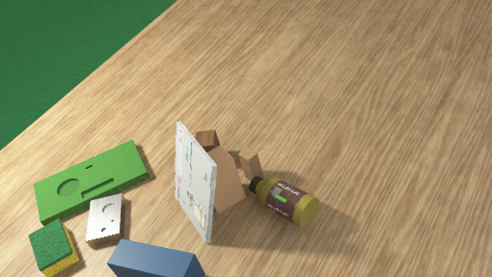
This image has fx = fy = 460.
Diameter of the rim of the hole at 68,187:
2 in
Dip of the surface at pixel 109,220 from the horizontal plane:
0°
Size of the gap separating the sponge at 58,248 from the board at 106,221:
1 in
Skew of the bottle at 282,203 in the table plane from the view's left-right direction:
40°
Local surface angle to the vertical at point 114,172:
90°
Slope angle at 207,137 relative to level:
0°
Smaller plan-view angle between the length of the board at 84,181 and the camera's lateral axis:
25°
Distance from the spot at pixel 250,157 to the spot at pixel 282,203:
4 in
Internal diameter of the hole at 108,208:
1 in
